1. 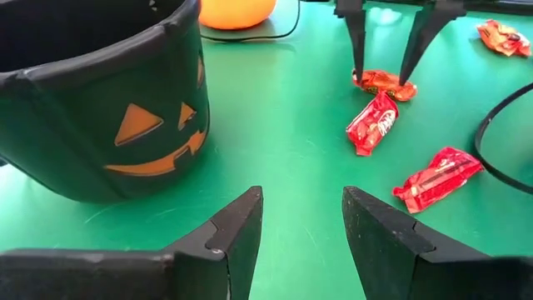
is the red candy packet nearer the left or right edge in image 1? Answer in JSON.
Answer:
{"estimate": "right"}
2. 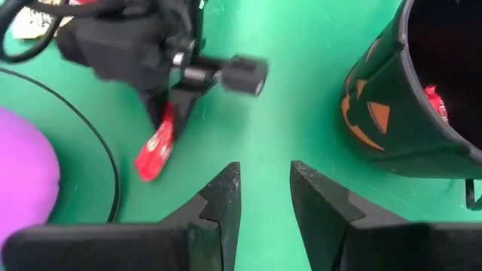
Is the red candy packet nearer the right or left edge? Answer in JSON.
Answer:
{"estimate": "left"}
